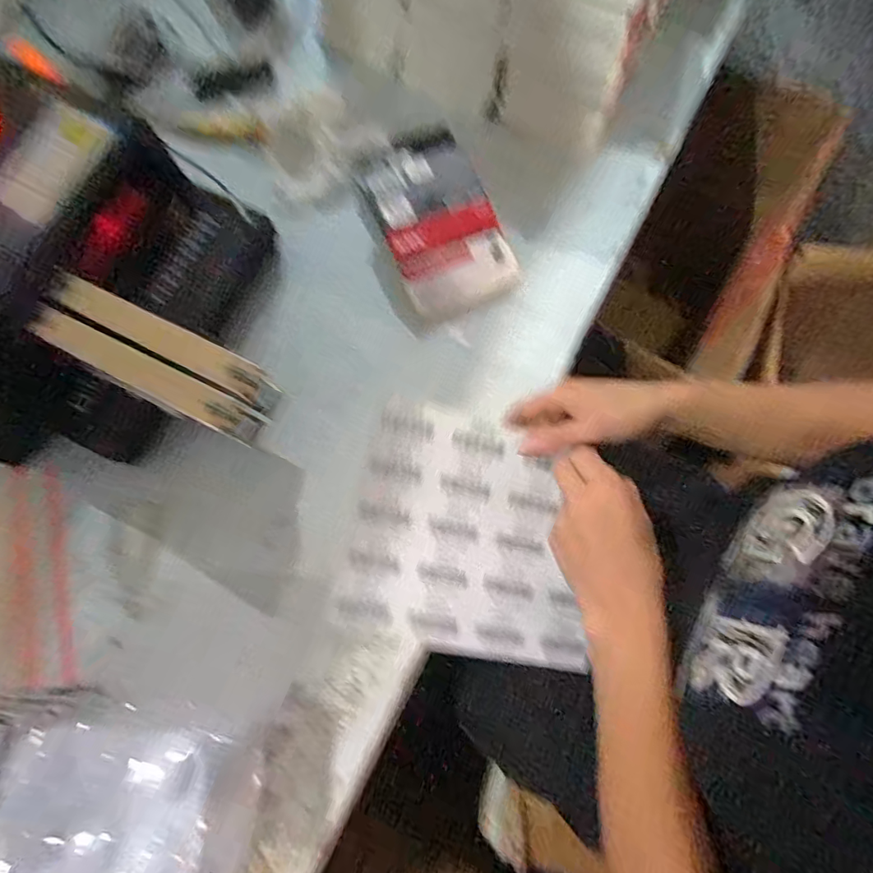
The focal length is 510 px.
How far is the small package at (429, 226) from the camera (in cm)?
48.9
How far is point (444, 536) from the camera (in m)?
0.418
